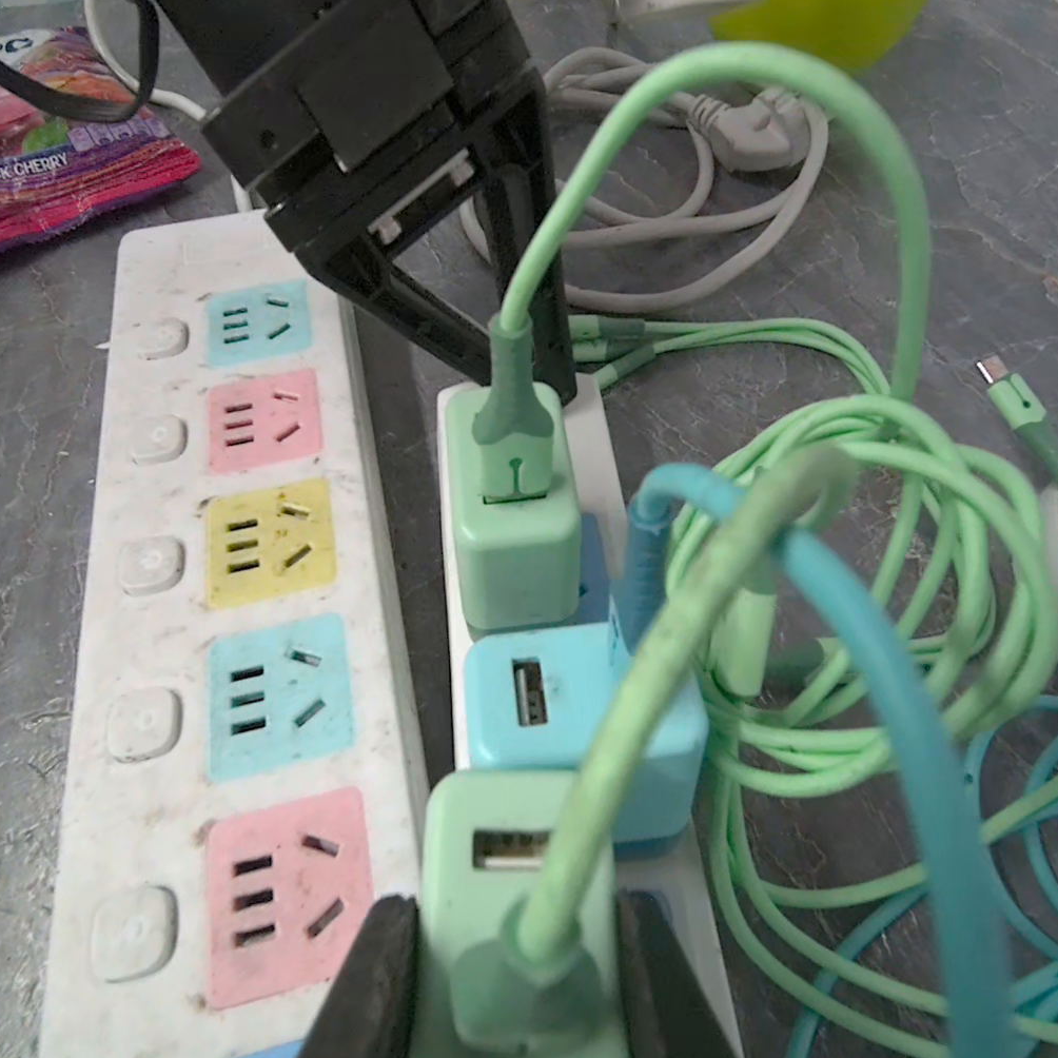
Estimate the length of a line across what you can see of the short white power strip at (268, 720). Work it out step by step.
Actual span ≈ 8.3 cm
Endpoints: (74, 701), (418, 736)
Span in the image = √((418 - 74)² + (736 - 701)²) = 346 px
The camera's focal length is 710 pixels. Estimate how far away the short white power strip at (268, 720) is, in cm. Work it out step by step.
Distance = focal length · actual span / span in the image = 710 · 8.3 / 346 = 17.0 cm
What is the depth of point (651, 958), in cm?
8.1
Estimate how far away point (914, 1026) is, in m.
0.16
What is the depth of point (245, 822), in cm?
15.6
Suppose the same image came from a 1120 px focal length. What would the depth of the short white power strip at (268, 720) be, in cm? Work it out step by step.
Distance = focal length · actual span / span in the image = 1120 · 8.3 / 346 = 26.9 cm
